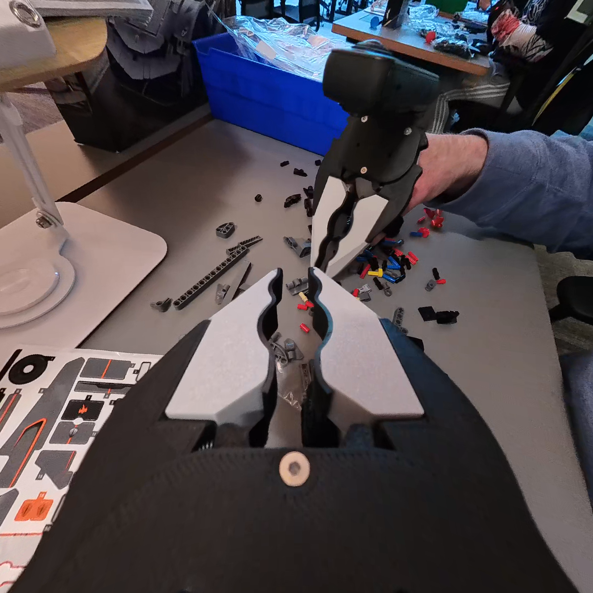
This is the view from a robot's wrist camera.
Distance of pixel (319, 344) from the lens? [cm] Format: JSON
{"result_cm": 24.1}
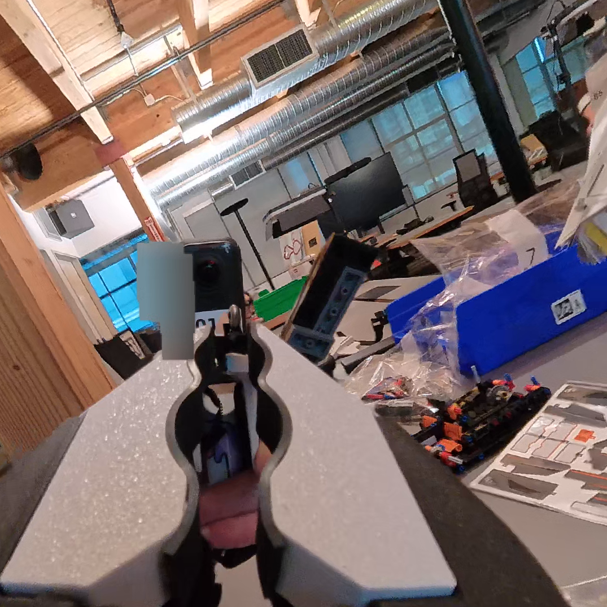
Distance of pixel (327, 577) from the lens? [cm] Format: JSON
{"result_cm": 6.2}
